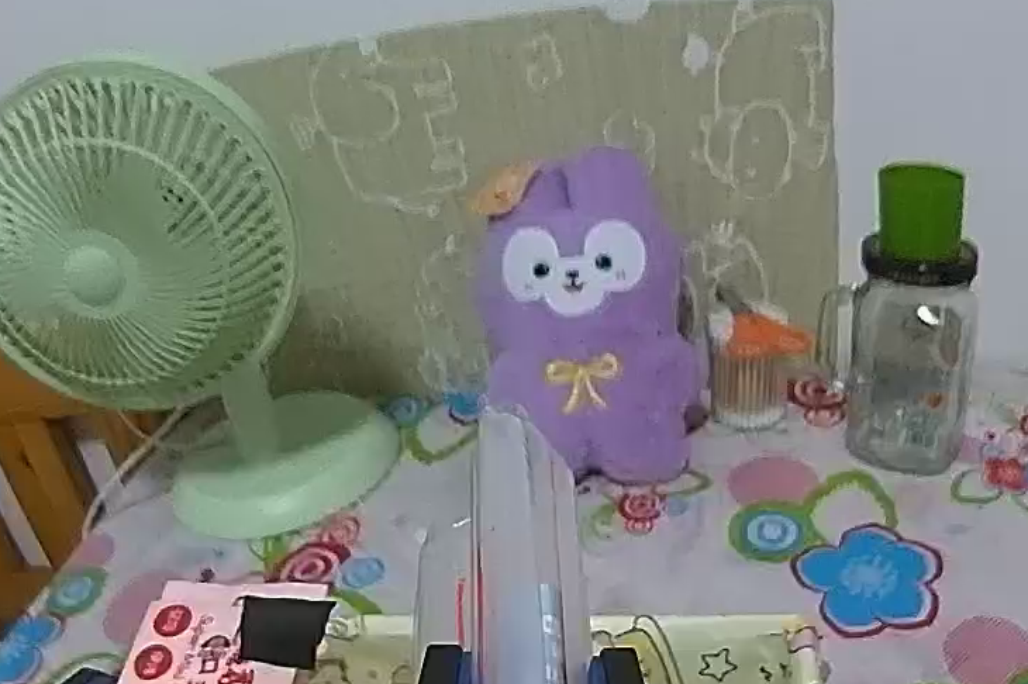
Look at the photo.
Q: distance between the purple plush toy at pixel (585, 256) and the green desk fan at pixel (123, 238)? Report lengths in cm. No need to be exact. Somewhere around 28cm.
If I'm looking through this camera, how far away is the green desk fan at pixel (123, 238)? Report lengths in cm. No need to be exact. About 41cm.
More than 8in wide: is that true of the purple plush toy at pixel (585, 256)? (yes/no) no
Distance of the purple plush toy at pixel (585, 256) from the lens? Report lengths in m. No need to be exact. 0.53m or so.
